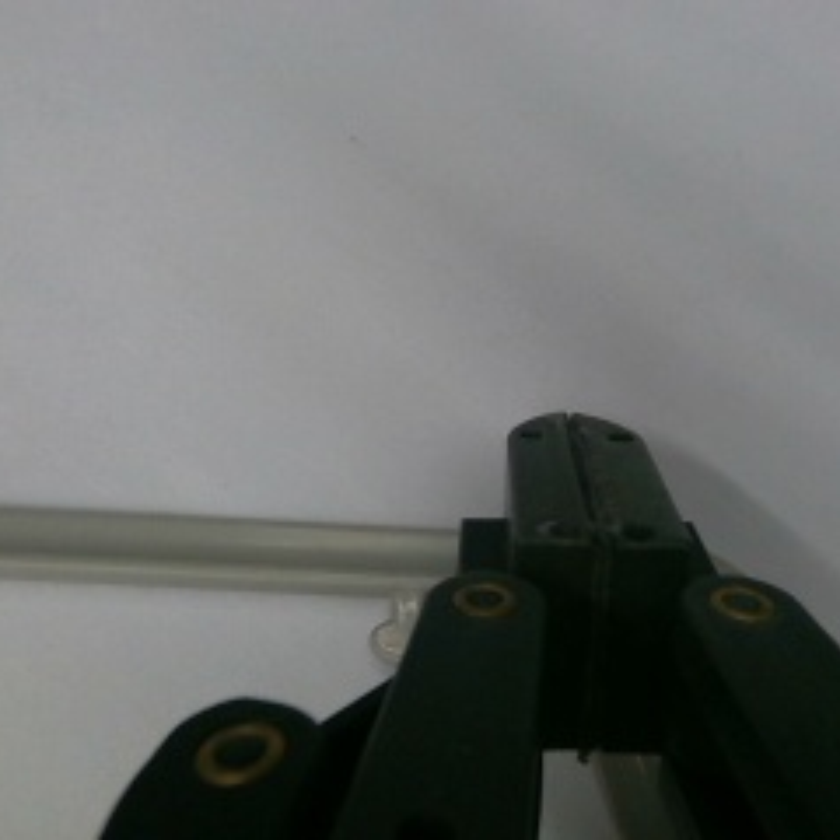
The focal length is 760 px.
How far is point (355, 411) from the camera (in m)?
0.123
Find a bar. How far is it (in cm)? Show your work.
Pixel: (99, 537)
Endpoints: (102, 578), (105, 512)
Apparent size = √((105 − 102)² + (578 − 512)²) = 66 px
Real size ≈ 1.0 cm
Distance from the camera = focal length × real size / apparent size = 760 × 1.0 / 66 = 11.5 cm
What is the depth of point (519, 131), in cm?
13.6
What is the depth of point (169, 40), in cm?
14.0
